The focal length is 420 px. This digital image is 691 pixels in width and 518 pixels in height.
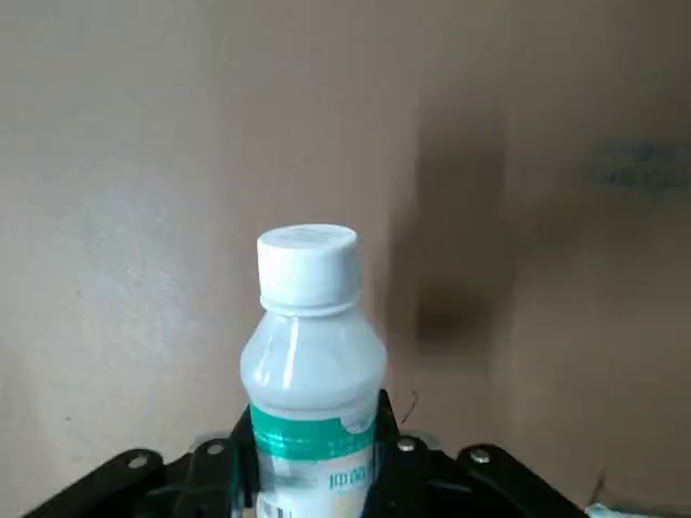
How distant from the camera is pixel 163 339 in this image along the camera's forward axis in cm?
21.5

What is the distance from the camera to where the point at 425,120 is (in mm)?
170

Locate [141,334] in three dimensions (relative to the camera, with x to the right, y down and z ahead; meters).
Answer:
(-0.106, 0.038, 0.215)

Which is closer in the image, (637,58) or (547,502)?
(547,502)

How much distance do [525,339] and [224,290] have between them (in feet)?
0.477

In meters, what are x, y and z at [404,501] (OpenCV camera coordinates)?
(0.011, 0.046, 0.079)

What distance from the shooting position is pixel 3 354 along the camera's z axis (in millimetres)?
228

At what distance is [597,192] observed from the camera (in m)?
0.172

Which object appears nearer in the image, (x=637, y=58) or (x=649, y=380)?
(x=637, y=58)

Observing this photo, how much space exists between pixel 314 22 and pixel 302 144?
47 millimetres

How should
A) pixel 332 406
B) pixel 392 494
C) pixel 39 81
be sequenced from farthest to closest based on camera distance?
1. pixel 39 81
2. pixel 332 406
3. pixel 392 494

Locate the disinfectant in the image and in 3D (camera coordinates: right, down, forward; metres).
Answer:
(312,357), at (-0.009, 0.026, 0.111)

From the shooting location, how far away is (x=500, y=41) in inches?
6.26

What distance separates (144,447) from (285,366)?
18.0 centimetres

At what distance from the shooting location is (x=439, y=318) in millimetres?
196

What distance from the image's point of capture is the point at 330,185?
182 mm

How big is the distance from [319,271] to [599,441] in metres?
0.189

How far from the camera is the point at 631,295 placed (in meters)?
0.184
